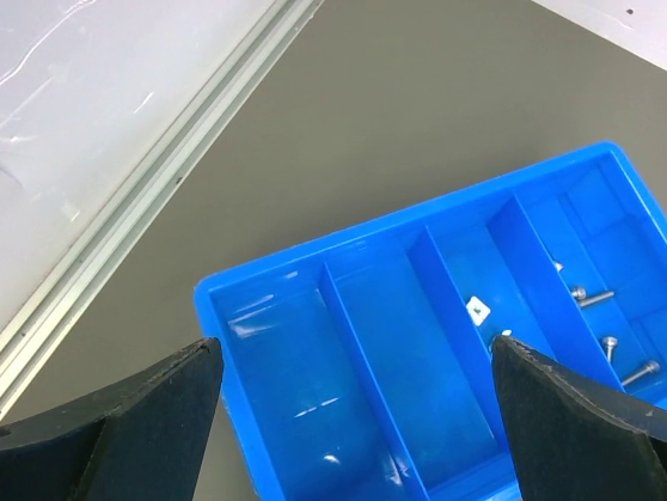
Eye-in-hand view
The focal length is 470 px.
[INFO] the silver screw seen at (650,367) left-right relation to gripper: right
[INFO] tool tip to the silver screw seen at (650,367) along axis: 123 millimetres
